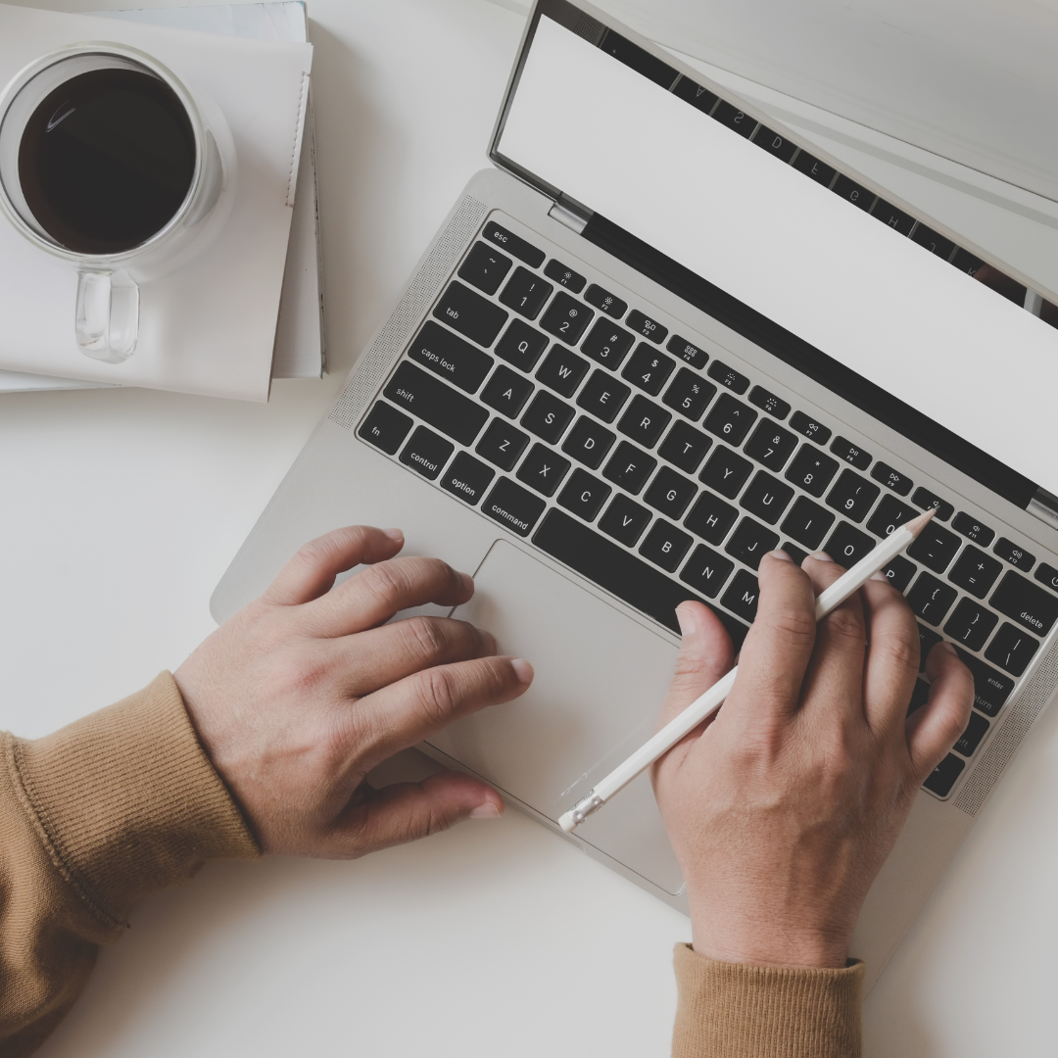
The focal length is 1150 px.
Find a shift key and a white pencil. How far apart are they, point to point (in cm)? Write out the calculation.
Shift key: pixel (436, 404), depth ≈ 45.6 cm
White pencil: pixel (727, 682), depth ≈ 44.3 cm
Difference across the image ≈ 15.6 cm
Depth difference = 45.6 - 44.3 = 1.3 cm
Total distance = √(difference across the image² + depth difference²) = √(15.6² + 1.3²) = 15.7 cm
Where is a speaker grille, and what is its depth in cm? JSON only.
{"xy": [407, 313], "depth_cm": 45.7}
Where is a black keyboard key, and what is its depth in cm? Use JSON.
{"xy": [620, 571], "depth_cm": 45.8}
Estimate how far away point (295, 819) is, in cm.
43.8
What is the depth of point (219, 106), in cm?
45.3
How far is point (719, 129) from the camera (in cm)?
41.6
